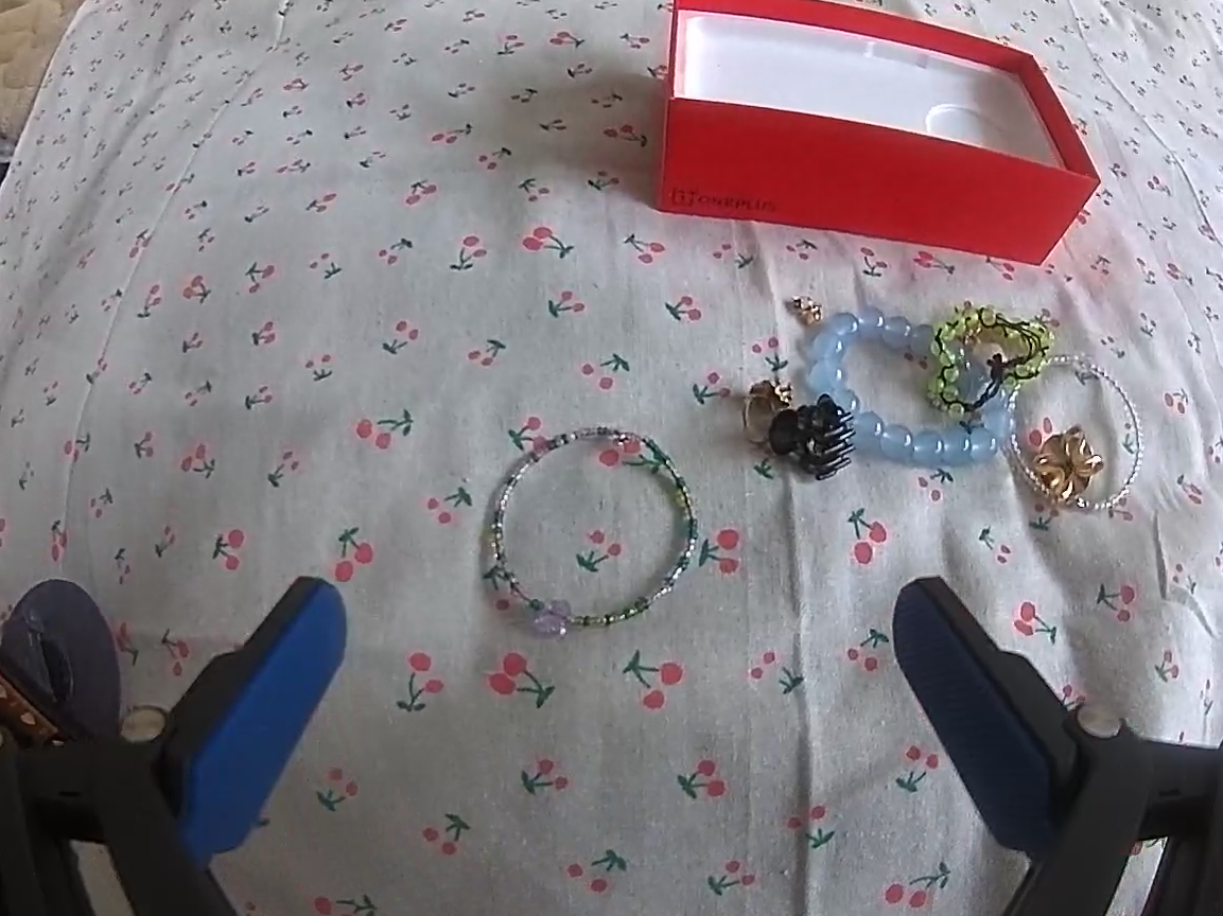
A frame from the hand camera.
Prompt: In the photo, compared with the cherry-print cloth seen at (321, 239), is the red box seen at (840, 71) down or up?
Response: up

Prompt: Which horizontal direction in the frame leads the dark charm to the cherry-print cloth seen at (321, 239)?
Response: left

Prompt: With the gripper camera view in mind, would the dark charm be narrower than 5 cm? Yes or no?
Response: yes

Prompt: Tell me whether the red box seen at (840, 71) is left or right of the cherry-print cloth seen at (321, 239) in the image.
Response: right

